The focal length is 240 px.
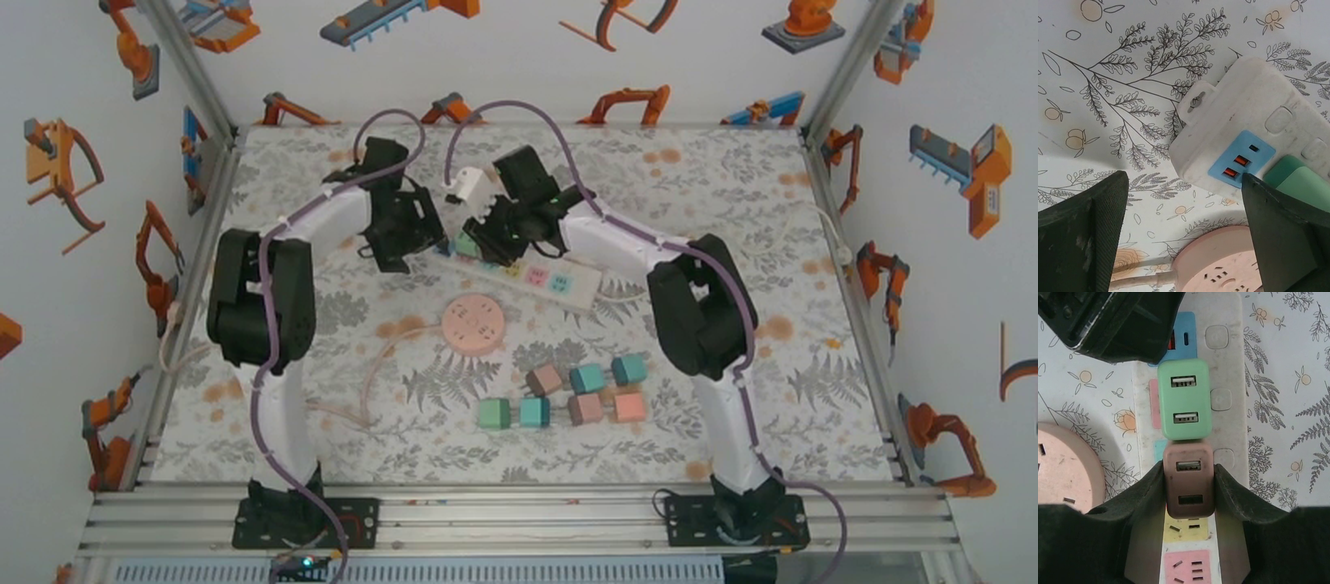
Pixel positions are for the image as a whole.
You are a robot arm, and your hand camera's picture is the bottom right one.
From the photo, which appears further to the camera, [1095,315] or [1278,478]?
[1278,478]

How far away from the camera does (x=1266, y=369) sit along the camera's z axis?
0.19 meters

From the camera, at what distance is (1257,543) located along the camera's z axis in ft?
0.17

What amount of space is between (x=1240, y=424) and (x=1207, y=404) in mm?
56

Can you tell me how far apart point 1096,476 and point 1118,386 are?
0.235 feet

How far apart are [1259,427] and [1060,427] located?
160 mm

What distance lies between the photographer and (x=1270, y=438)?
19.9cm

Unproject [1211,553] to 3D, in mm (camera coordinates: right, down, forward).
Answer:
(21, 86, 177)

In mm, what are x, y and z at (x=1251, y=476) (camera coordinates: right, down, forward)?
(58, 33, 203)

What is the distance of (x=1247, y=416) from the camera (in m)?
0.20

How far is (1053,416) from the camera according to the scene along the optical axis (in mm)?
194

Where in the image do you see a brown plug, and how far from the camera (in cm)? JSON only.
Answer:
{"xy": [1189, 468], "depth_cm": 12.2}

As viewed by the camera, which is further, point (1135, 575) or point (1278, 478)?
point (1278, 478)

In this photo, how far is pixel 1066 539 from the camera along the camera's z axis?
1.43 inches

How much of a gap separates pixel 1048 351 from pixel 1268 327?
0.572 feet

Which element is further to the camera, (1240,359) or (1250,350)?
(1250,350)

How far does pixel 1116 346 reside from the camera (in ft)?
0.34

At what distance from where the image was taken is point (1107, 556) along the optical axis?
0.05m
